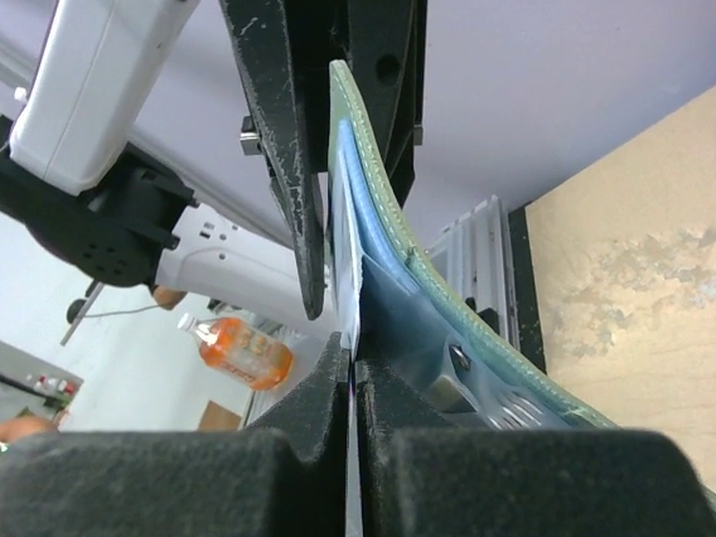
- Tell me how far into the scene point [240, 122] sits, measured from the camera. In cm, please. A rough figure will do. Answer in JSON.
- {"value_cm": 66}
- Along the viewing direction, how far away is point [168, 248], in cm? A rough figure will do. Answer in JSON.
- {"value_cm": 38}
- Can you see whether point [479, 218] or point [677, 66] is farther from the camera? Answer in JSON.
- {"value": "point [479, 218]"}
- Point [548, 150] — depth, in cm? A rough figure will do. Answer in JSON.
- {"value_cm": 63}
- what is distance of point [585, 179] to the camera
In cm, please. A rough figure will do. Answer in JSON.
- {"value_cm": 58}
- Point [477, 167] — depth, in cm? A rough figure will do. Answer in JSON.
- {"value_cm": 67}
